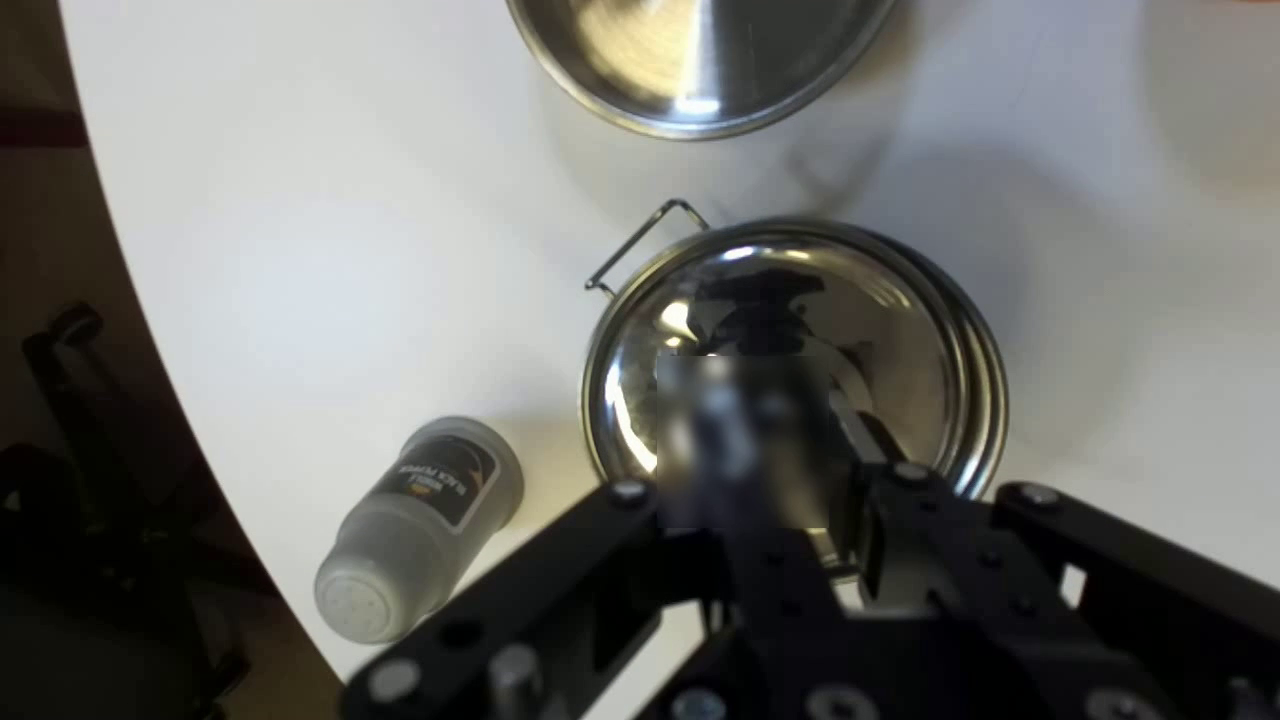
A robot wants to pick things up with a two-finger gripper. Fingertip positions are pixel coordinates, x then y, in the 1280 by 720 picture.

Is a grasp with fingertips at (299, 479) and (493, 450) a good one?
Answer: No

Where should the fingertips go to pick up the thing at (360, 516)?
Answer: [[372, 440], [447, 619]]

